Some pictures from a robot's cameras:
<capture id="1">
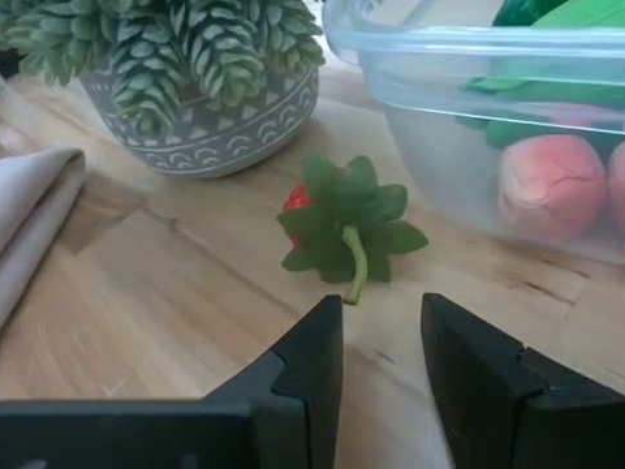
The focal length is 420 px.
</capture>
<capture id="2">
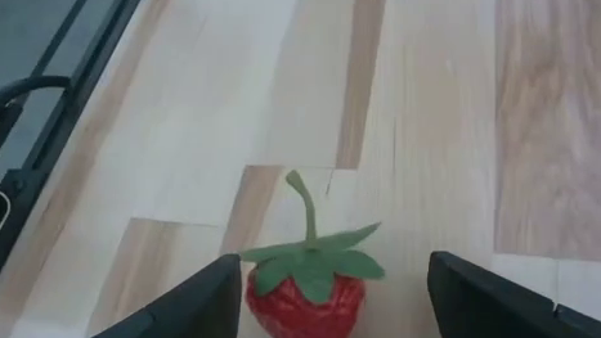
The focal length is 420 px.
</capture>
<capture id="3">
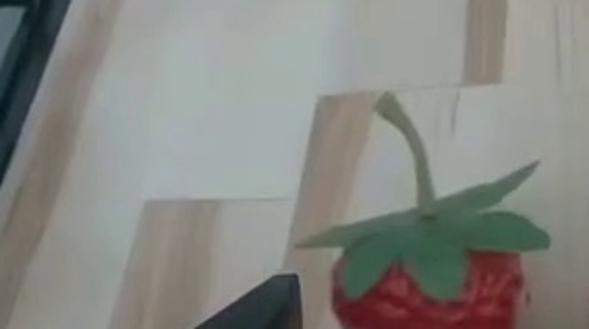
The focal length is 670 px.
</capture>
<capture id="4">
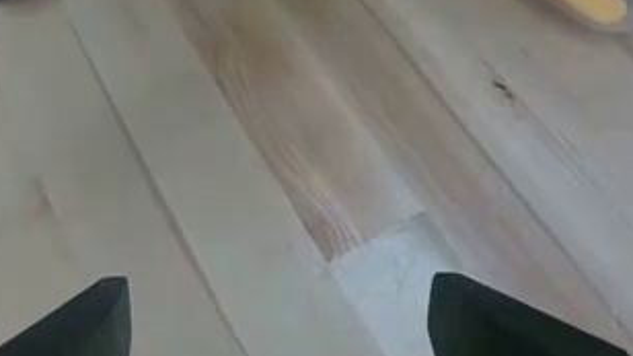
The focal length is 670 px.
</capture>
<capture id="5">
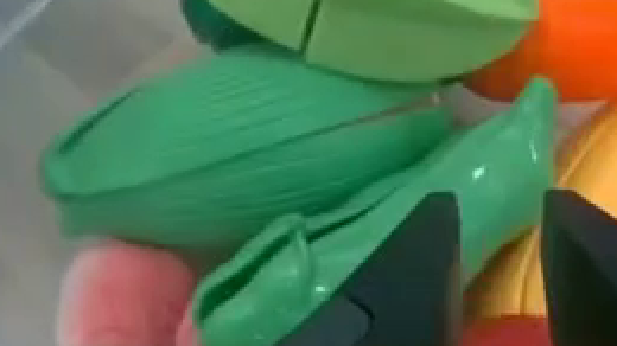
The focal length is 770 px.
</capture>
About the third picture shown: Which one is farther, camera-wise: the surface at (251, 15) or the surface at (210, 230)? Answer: the surface at (251, 15)
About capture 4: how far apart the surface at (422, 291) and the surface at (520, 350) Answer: 177 millimeters
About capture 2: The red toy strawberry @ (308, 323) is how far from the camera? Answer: 92 millimeters
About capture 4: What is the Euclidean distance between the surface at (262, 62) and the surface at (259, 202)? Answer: 67 millimeters
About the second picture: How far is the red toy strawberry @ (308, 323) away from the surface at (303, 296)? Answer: 7 millimeters
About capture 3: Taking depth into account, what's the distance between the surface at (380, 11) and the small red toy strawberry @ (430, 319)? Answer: 94 millimeters
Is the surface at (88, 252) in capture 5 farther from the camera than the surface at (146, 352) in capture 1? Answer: yes
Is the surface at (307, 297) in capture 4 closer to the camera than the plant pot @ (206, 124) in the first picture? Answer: no
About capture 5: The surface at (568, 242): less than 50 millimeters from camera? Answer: no
